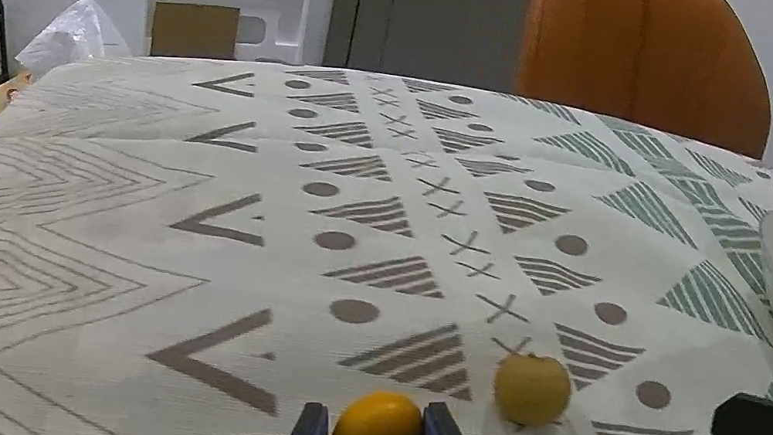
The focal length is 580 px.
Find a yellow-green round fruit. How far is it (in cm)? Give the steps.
Position in the image: (532, 386)
Opposite edges: (533, 355), (533, 425)
Span in pixels = 425 - 355 = 70 px
Physical span ≈ 2.5 cm
Distance = focal length · physical span / span in pixels = 580 · 2.5 / 70 = 20.7 cm
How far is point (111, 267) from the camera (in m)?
0.215
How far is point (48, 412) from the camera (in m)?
0.159
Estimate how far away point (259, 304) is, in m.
0.212
